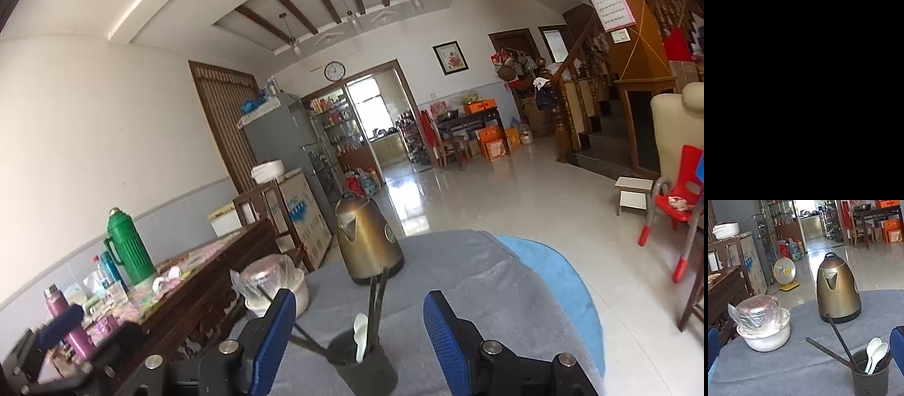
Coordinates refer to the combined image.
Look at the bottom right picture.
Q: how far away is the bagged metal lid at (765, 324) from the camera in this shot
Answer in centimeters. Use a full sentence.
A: The distance from the camera to the bagged metal lid at (765, 324) is 59.5 centimeters.
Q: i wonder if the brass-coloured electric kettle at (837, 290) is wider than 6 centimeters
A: yes
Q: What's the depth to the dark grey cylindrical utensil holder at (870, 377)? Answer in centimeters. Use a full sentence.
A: The camera is separated from the dark grey cylindrical utensil holder at (870, 377) by 32.9 centimeters.
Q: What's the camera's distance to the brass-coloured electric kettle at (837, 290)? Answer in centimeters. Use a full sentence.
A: From where the picture was taken, the brass-coloured electric kettle at (837, 290) is about 67.4 centimeters away.
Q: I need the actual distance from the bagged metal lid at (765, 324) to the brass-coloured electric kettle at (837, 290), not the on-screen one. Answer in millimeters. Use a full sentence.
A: A straight line from the bagged metal lid at (765, 324) to the brass-coloured electric kettle at (837, 290) would be 257 millimeters long.
